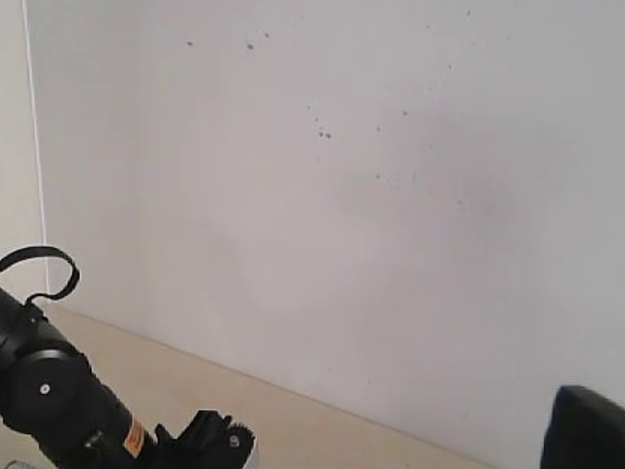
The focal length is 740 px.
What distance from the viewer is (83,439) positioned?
455 mm

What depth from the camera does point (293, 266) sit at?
879 mm

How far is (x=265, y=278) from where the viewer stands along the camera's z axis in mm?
910

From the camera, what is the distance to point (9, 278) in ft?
3.658

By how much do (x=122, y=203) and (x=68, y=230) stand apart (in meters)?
0.146

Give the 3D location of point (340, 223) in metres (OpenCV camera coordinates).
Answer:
(0.031, -0.013, 0.827)

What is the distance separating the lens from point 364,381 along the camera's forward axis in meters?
0.857

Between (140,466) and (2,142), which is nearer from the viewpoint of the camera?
(140,466)

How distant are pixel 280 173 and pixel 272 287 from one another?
0.143 meters

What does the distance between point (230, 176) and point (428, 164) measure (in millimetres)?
266

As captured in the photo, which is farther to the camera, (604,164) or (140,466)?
(604,164)

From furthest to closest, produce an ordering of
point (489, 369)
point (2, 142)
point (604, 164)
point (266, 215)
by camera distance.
point (2, 142)
point (266, 215)
point (489, 369)
point (604, 164)

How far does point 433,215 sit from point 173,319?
1.425 feet

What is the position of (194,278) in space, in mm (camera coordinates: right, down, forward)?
(-158, 59, 982)

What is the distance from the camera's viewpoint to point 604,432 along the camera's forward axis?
0.106 metres

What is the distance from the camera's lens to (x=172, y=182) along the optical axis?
968 mm

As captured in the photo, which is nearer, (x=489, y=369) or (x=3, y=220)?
(x=489, y=369)

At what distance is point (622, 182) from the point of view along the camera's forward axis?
65.5 cm

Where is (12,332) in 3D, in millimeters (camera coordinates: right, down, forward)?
(-179, 59, 432)

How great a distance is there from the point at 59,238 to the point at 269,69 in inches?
19.75

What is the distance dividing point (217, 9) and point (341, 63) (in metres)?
0.185

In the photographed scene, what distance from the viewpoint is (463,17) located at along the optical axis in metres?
0.703

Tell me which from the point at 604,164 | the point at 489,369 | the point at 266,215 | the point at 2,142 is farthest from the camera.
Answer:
the point at 2,142
